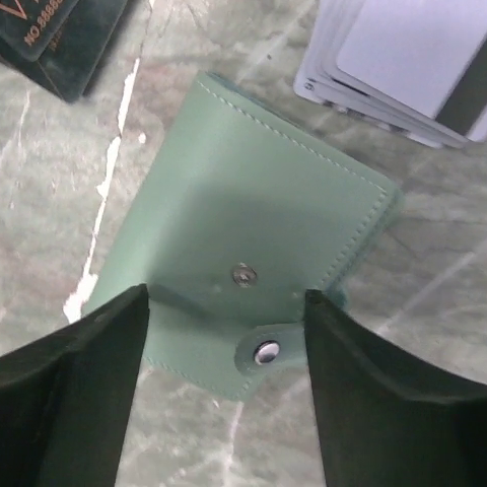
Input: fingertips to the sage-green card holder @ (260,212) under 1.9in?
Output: Yep
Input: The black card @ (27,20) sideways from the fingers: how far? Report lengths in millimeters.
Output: That's 60mm to the left.
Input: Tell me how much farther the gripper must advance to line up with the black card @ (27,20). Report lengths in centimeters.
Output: 5.6cm.
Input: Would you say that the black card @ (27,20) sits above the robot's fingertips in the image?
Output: Yep.
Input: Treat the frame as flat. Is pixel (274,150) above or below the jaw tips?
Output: Pixel (274,150) appears above the jaw tips in the frame.
